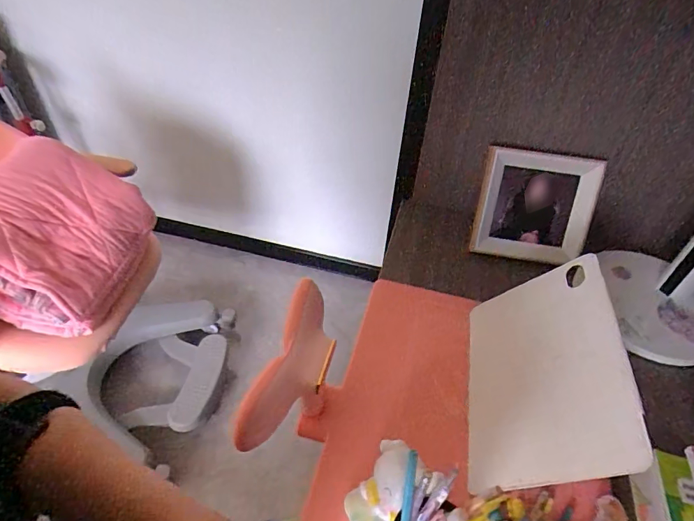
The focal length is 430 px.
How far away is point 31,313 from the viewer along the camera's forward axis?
0.815m

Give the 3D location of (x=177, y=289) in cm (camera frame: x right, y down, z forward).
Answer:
(-65.6, 11.2, 167.2)

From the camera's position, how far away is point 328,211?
152.8cm

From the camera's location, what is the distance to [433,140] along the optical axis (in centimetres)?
77.2

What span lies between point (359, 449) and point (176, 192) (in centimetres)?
139.1

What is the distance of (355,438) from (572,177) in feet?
1.798

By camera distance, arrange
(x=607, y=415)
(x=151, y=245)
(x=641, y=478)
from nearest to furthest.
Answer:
(x=607, y=415) < (x=641, y=478) < (x=151, y=245)

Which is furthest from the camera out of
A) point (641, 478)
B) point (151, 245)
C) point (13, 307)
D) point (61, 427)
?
point (151, 245)

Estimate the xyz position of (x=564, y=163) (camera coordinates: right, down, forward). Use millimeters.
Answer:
(364, -162, 722)

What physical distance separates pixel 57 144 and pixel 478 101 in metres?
0.892

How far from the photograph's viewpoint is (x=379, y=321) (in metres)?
0.638

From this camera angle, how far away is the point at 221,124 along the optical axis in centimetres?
124.3

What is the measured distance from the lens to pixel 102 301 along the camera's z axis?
84.7 centimetres

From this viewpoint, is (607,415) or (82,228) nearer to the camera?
(607,415)

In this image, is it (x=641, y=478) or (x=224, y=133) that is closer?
(x=641, y=478)

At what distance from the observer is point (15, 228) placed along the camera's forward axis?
0.793 m

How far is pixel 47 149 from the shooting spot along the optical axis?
90.9 cm

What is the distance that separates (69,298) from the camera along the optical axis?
2.651 ft

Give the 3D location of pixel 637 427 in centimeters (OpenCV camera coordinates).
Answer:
(25.6, 14.7, 38.0)

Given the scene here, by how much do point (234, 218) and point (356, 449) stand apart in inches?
51.24

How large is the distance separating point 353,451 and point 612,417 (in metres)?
0.283

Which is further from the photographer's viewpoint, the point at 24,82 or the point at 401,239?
the point at 24,82

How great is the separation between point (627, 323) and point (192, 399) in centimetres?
120.1
